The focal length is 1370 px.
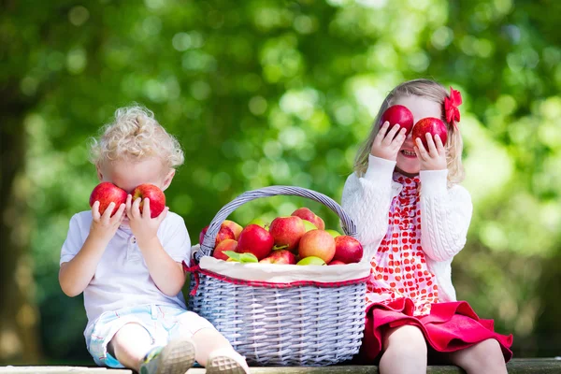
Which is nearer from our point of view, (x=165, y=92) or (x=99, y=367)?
(x=99, y=367)

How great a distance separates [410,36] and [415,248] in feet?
28.6

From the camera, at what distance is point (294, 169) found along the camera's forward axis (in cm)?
1434

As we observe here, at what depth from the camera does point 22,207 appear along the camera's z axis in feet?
60.7

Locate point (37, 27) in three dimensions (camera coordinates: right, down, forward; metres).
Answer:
(-2.74, -1.80, 15.45)

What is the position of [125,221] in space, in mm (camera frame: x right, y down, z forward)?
(-664, 146, 5879)

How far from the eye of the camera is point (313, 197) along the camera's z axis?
580 cm

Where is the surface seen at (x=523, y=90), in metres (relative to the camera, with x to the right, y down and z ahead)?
(2.51, -1.00, 14.16)

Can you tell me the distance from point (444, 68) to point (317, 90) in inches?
53.5

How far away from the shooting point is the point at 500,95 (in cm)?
1391

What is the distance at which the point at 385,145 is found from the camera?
618 centimetres

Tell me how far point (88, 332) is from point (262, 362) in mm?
724

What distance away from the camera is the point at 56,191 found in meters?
26.6

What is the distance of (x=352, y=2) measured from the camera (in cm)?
1462

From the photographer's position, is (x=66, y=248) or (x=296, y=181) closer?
(x=66, y=248)

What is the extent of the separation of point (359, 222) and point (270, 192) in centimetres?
63

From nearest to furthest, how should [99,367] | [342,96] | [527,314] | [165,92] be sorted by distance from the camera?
[99,367] → [342,96] → [165,92] → [527,314]

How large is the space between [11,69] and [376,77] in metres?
3.99

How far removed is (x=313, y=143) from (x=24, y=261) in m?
5.52

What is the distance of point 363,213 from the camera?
6.11 metres

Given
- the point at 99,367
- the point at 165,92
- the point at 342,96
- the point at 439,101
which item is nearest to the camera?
the point at 99,367

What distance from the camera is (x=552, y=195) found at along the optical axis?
47.1 feet
